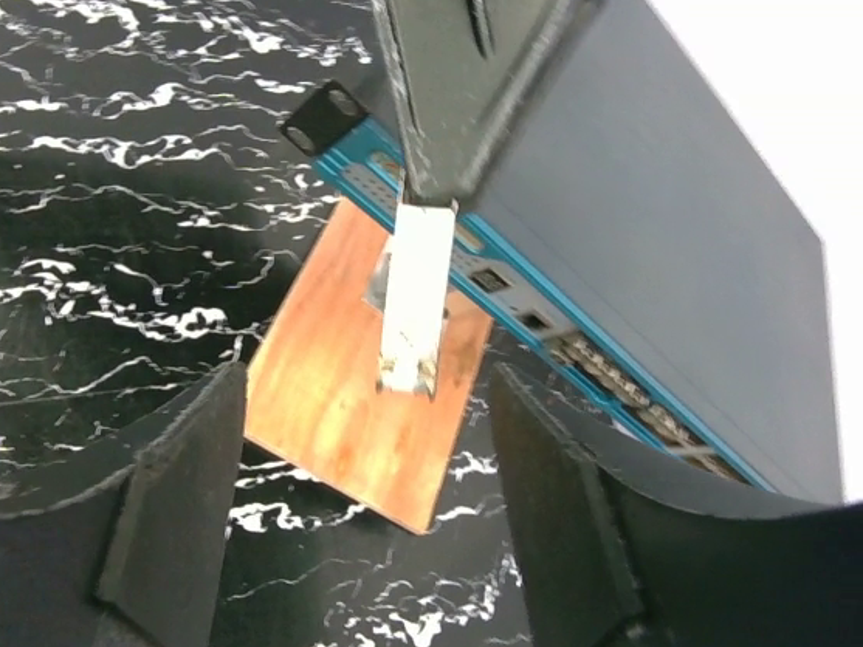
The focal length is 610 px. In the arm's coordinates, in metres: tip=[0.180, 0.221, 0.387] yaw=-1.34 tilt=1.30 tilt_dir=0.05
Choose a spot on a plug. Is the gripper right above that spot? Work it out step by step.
Plug: at (417, 293)
Going straight down, the gripper lands at: (366, 378)
Gap right in the image ≈ 0.003 m
Gap up in the image ≈ 0.018 m
Image right, in the arm's axes = (cos(yaw), sin(yaw)) = (cos(-1.34), sin(-1.34)) = (0.229, -0.973)
Image up, in the arm's axes = (-sin(yaw), cos(yaw)) = (0.973, 0.229)
Move = gap right × image right + gap up × image up = 0.003 × (0.229, -0.973) + 0.018 × (0.973, 0.229) = (0.018, 0.001) m
Goal = tip + move = (0.180, 0.221) + (0.018, 0.001) = (0.198, 0.222) m
Distance to move = √(0.018² + 0.001²) = 0.018 m
Lined up (within 0.02 m)? 0.018 < 0.02, so yes
